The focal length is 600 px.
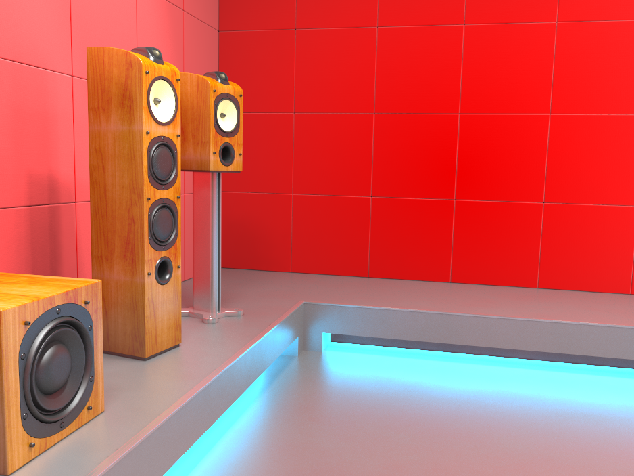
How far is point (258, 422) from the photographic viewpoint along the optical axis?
2152 millimetres

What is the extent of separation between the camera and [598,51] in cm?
330

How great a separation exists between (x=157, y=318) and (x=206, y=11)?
2.22 m

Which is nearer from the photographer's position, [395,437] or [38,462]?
[38,462]

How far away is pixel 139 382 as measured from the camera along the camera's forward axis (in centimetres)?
183

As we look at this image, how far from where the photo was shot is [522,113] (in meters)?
3.42

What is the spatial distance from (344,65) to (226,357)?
2.17 m

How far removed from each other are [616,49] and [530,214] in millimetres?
995

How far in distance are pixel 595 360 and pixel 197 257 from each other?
1.97m

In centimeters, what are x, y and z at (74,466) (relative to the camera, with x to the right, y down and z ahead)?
(-53, 50, 131)

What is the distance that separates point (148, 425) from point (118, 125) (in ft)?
3.23

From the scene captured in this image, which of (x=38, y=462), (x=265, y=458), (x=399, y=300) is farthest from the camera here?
(x=399, y=300)

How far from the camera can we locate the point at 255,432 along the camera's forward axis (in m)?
2.07

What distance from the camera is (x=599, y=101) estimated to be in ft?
10.9

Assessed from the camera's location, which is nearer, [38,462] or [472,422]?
[38,462]

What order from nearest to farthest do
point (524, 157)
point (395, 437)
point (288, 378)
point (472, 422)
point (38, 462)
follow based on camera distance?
point (38, 462) < point (395, 437) < point (472, 422) < point (288, 378) < point (524, 157)

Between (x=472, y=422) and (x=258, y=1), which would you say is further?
(x=258, y=1)

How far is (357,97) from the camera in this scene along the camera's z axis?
363 centimetres

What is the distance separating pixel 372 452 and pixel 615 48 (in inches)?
103

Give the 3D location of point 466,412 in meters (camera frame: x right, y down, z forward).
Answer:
(0.58, 0.67, 2.29)

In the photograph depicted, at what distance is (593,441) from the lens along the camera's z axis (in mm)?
2063

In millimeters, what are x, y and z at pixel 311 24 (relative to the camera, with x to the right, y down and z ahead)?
(-31, -1286, 3640)

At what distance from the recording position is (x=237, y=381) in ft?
6.89
